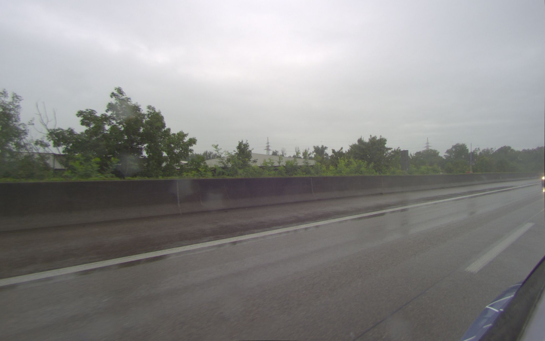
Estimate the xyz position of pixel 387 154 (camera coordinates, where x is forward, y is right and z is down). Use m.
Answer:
(36.93, 15.61, -1.63)

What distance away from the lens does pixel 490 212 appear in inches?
379

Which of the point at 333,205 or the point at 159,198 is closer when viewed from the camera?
the point at 159,198

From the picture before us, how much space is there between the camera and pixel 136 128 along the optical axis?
17.3 metres

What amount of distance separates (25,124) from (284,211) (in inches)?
532

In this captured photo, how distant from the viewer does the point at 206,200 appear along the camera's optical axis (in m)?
9.98

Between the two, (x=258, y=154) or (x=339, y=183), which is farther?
(x=258, y=154)

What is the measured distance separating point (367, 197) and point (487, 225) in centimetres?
779

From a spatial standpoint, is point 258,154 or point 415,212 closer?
point 415,212

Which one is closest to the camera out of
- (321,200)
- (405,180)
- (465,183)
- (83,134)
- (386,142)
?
(321,200)

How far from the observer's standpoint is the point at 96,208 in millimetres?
7834

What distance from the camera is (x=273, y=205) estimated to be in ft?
38.1

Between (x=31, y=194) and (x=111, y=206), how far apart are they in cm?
181

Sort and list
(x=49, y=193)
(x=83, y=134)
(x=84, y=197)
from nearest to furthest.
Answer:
(x=49, y=193) < (x=84, y=197) < (x=83, y=134)

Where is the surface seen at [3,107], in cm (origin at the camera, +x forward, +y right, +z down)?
(1337, -1260, -273)

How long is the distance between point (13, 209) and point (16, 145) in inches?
317

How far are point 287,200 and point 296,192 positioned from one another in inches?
31.2

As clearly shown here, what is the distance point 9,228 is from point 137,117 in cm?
1484

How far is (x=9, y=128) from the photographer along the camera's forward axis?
12629 mm

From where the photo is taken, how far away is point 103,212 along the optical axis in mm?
7890

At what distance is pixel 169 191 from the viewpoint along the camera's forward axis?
9189 mm

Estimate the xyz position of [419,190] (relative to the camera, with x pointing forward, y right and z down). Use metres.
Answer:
(20.21, 10.83, 1.60)

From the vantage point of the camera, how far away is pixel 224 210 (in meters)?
10.2
